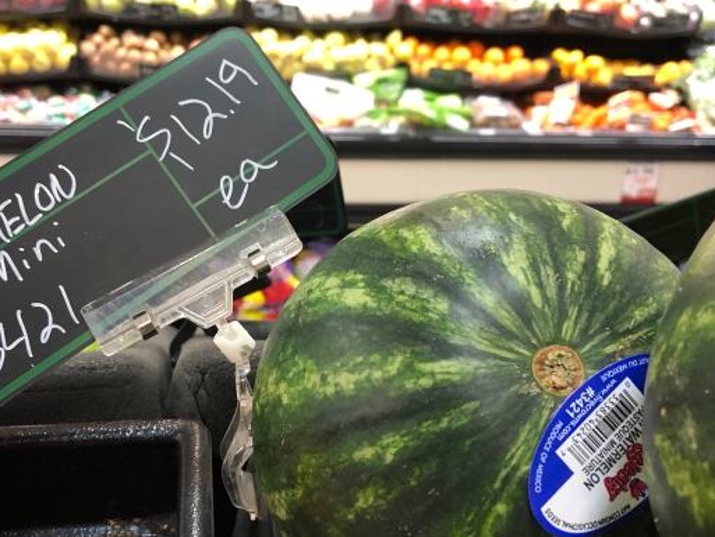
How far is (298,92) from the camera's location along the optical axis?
2999mm

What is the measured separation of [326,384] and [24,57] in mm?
2894

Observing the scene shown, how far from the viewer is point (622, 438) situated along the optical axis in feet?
1.78

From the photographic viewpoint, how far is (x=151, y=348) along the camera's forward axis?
102 cm

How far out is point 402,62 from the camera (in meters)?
3.33

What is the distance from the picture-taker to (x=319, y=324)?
0.59 m

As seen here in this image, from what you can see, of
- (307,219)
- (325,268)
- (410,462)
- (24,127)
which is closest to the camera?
(410,462)

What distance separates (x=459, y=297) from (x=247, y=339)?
0.22 metres

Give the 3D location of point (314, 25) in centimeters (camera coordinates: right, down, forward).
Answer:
(-16, -89, 319)

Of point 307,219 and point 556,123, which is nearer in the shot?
point 307,219

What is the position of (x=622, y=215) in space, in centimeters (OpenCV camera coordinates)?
(91, -18, 301)

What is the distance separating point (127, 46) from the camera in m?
3.09

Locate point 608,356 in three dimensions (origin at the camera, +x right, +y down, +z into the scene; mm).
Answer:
(160, 56, 553)

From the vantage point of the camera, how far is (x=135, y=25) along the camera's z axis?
331 cm

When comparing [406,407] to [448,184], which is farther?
[448,184]

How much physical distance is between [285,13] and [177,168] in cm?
255

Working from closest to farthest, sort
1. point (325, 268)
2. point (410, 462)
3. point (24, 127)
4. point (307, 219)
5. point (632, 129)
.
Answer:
1. point (410, 462)
2. point (325, 268)
3. point (307, 219)
4. point (24, 127)
5. point (632, 129)

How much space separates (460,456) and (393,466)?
0.13ft

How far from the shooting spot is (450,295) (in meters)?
0.57

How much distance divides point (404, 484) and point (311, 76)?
8.76 ft

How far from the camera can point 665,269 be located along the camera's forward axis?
2.03 ft

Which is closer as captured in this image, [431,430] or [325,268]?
[431,430]

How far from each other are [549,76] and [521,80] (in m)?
0.15
